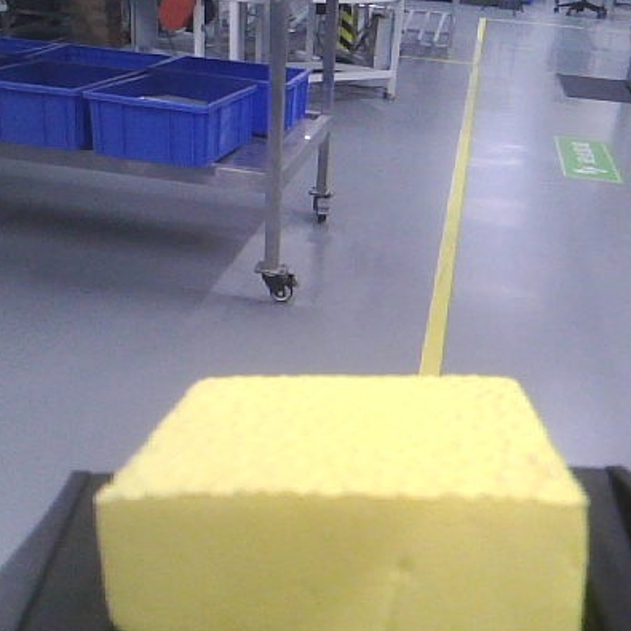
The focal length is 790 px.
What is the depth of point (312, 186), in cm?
313.0
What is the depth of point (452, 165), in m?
3.502
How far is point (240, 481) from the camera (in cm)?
7.7
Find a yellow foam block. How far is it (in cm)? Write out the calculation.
Pixel: (347, 540)
Endpoints: (99, 545), (587, 545)
Apparent span = 587 − 99 = 488 px
True span ≈ 4.8 cm
Distance from the camera = focal length × true span / apparent span = 790 × 4.8 / 488 = 7.8 cm
